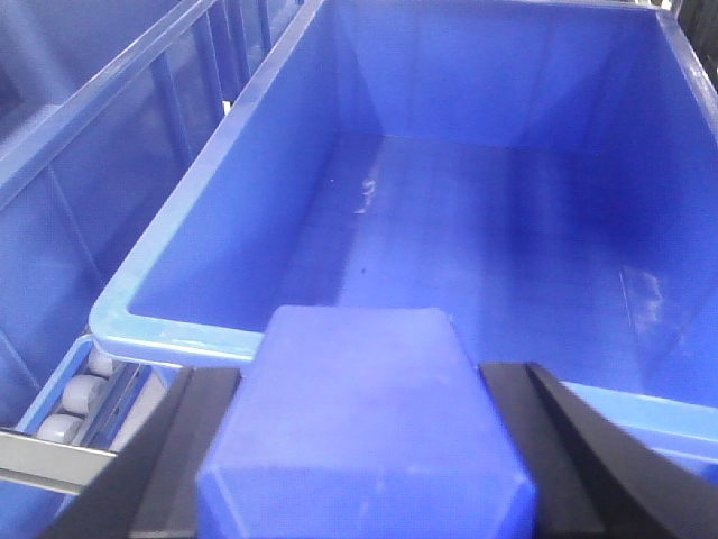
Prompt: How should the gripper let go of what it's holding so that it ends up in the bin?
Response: Move over the bin, lower, then open the fingers.

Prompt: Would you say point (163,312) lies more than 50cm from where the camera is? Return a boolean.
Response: false

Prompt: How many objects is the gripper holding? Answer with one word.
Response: One

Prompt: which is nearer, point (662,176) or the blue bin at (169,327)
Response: the blue bin at (169,327)

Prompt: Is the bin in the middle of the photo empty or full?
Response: It's empty.

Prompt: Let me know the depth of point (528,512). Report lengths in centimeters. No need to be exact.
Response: 7cm

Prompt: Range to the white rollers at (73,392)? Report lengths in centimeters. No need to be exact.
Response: 44cm

